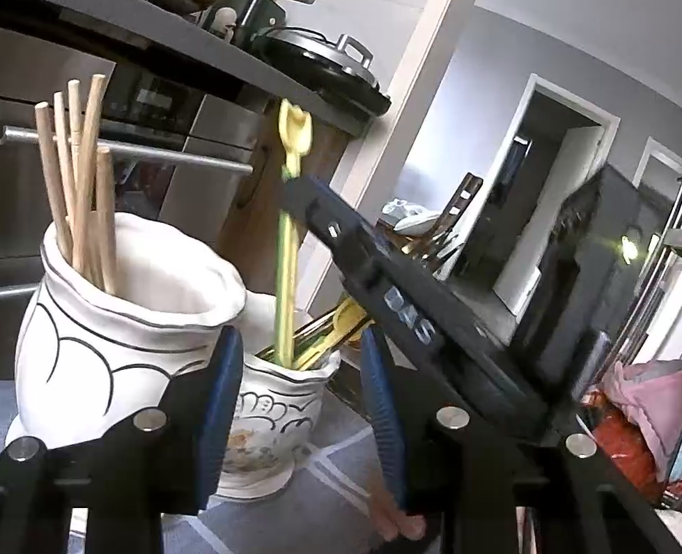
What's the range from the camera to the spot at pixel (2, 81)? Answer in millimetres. 313 millimetres.
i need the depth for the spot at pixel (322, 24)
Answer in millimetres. 1159 millimetres.
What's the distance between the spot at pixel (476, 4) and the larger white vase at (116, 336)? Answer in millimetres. 4222 millimetres.
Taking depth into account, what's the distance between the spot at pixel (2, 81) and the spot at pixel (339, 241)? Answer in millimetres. 424 millimetres.
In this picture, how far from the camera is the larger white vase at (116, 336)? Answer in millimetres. 124 millimetres.
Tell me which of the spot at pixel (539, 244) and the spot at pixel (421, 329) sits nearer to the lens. The spot at pixel (421, 329).
